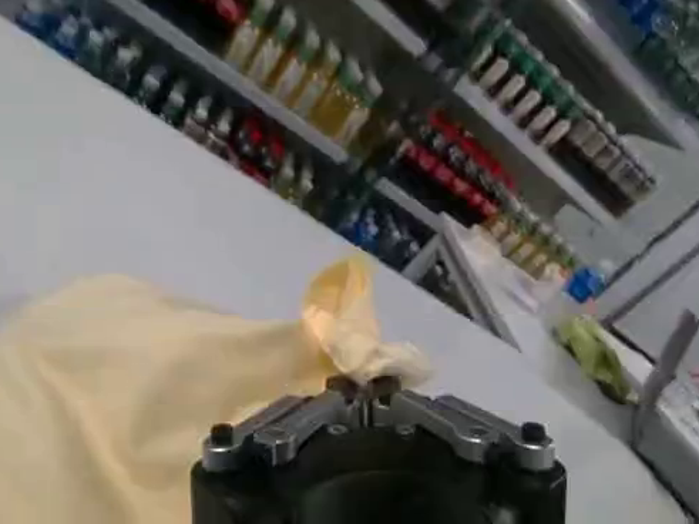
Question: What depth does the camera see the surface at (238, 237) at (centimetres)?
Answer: 47.9 centimetres

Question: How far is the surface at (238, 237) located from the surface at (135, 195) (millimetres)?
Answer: 107 millimetres

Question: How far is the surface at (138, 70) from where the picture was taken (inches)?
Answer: 48.1 inches

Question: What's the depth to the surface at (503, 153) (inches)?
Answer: 69.0 inches

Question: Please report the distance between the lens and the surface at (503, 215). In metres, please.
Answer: 1.576 metres

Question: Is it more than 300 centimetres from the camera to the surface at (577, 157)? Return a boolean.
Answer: false

